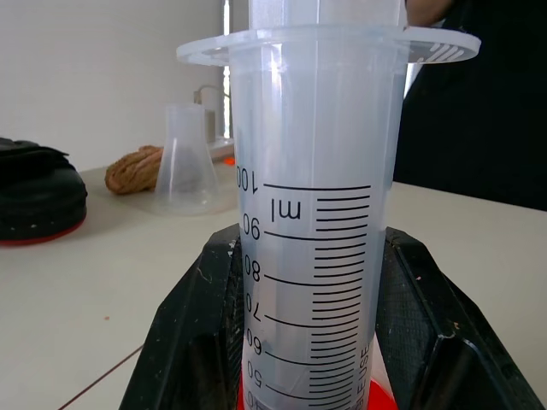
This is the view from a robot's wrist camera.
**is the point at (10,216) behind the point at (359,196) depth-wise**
Yes

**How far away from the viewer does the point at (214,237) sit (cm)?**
About 8.2 centimeters

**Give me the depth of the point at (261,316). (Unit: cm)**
About 7.8 centimeters

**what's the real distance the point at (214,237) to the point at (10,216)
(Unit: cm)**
About 31.5 centimeters

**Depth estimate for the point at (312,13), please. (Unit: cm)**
About 6.5 centimeters

